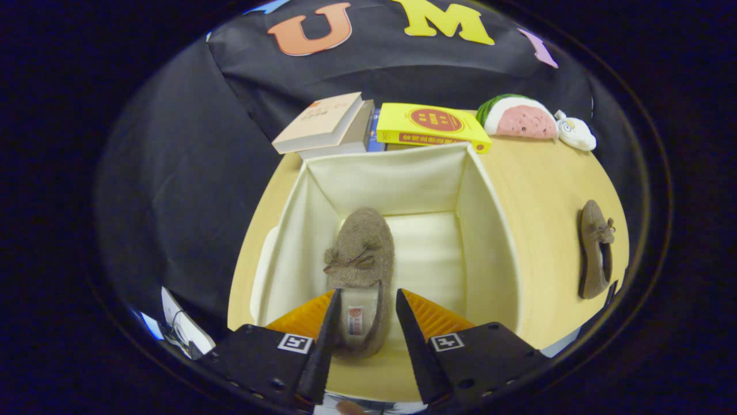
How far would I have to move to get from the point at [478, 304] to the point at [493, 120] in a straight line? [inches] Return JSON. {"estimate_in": 19.3}
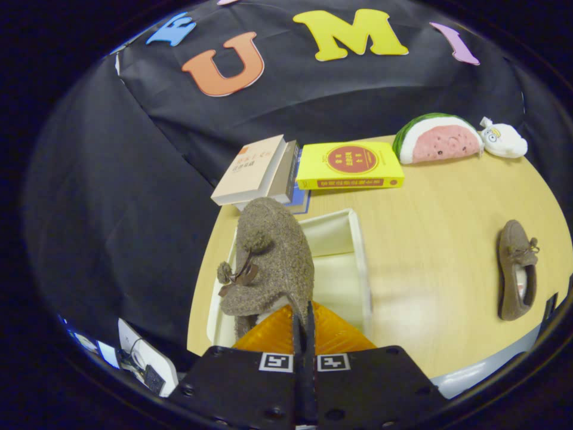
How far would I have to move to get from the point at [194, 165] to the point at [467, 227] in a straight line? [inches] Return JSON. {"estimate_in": 45.1}
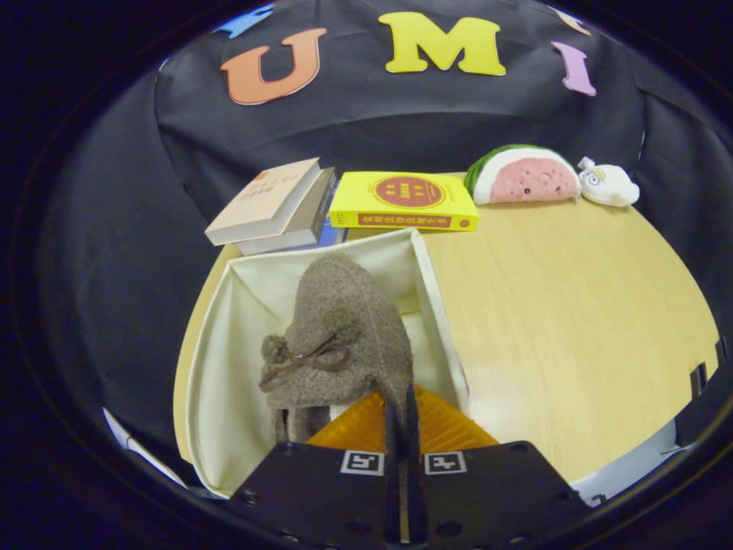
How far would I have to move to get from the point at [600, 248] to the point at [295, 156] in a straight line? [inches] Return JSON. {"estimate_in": 34.5}
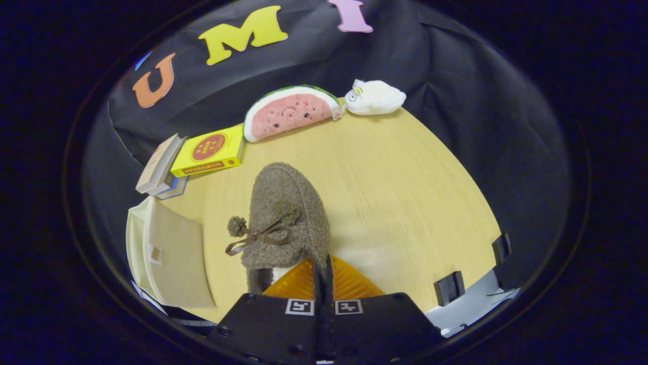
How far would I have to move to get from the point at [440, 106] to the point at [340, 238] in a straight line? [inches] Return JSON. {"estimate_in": 38.0}
